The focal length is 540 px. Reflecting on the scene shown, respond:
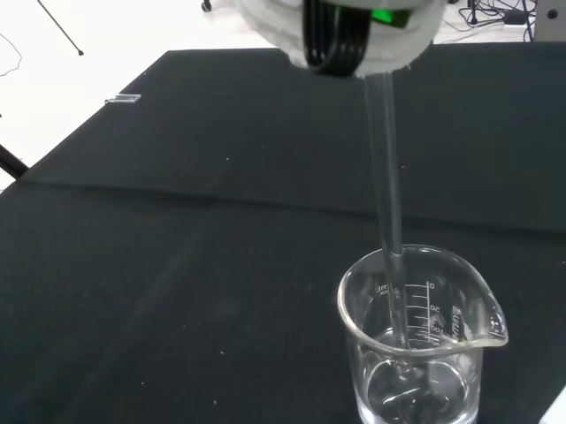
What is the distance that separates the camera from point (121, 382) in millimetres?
355

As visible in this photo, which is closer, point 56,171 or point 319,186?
point 319,186

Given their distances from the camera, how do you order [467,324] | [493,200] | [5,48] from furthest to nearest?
[5,48] > [493,200] > [467,324]

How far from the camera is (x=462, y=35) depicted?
2428 mm

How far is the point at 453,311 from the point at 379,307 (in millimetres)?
37

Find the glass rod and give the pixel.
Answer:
(389, 221)

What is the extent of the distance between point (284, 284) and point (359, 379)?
0.435ft

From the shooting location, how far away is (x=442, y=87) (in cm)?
58.9

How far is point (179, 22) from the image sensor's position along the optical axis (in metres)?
3.144

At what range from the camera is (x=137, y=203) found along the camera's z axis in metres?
0.513

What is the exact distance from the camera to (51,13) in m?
3.688

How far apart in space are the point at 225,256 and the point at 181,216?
0.249 ft

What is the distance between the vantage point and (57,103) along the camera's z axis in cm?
255.8

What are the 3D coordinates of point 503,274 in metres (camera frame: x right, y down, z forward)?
(0.149, 0.042, 0.373)

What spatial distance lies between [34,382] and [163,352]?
0.288 feet

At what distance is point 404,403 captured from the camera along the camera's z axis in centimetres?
28.6

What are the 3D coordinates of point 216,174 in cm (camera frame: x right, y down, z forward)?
(-6.8, -3.8, 53.0)

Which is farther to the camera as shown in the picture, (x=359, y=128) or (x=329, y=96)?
(x=329, y=96)
